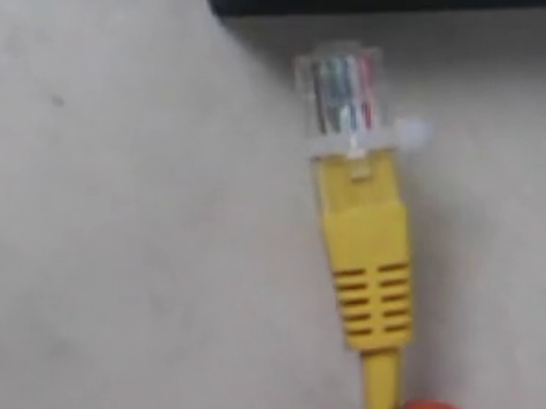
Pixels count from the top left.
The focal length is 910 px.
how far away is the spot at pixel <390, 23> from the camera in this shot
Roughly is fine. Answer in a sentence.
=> The distance between the camera and the spot at pixel <390, 23> comes out to 14 centimetres.
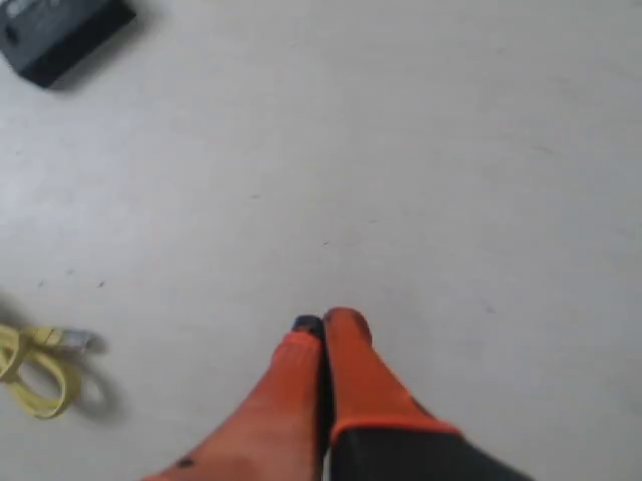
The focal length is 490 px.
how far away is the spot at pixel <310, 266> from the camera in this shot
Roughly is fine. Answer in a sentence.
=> The distance between the camera and the spot at pixel <310, 266> comes out to 29 centimetres.
